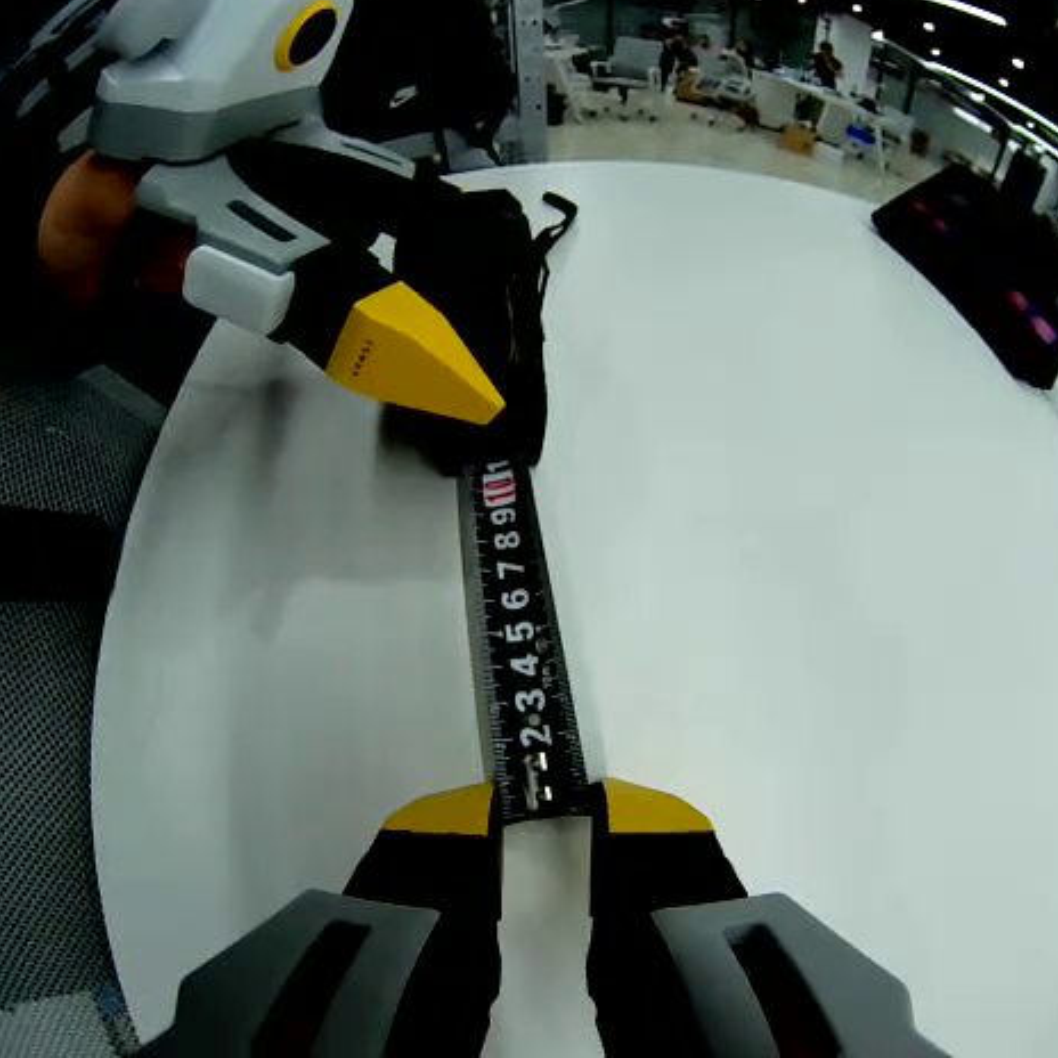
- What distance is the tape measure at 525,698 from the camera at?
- Roughly 11.5 cm.
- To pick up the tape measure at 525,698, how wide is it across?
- I'd estimate 2.3 cm.
